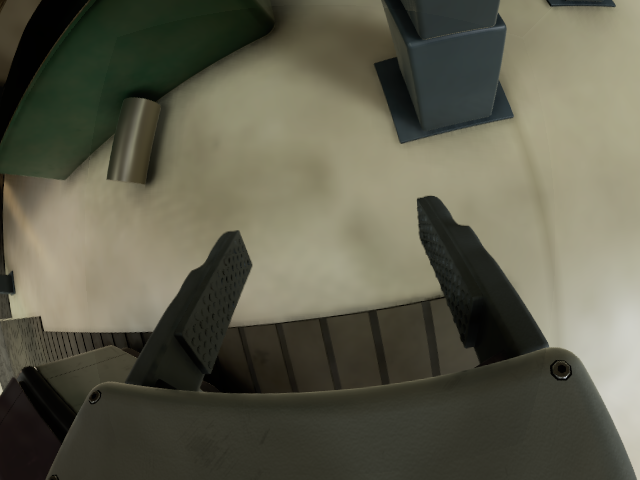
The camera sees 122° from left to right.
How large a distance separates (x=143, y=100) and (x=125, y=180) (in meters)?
0.097

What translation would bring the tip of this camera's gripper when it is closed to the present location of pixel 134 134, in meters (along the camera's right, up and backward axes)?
(-0.218, 0.117, -0.138)

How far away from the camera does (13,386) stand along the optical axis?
0.142 meters

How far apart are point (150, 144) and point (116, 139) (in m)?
0.044

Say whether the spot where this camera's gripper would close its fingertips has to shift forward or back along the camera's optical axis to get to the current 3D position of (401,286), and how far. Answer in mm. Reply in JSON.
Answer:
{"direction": "forward", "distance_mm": 82}

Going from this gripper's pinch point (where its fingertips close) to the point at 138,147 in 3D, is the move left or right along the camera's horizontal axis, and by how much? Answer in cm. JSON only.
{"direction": "left", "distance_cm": 21.4}

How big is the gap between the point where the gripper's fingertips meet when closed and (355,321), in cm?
11.7

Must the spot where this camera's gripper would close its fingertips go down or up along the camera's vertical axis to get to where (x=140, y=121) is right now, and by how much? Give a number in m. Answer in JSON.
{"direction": "up", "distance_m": 0.133}

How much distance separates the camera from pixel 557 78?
0.572 feet

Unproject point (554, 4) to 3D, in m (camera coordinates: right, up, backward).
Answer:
(0.228, 0.229, -0.161)

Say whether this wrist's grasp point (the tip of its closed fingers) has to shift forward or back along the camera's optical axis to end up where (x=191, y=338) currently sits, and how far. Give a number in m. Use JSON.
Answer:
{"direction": "back", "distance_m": 0.057}

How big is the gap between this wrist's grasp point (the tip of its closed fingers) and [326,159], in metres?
0.120

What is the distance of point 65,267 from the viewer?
43.0 cm

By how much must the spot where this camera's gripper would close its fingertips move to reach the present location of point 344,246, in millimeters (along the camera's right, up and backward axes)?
(15, -10, -98)

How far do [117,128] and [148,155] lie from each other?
0.053 meters

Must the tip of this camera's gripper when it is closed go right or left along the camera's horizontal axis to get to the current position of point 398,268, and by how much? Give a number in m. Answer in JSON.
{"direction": "right", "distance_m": 0.057}

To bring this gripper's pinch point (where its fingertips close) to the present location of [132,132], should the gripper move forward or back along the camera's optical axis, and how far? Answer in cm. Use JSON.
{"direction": "forward", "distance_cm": 13.7}

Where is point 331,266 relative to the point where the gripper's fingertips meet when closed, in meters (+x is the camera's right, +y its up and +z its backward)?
(0.005, -0.027, -0.102)

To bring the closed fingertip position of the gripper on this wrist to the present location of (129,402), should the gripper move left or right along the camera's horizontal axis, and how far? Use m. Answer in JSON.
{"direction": "left", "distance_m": 0.045}

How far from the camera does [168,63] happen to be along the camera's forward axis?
0.261 metres
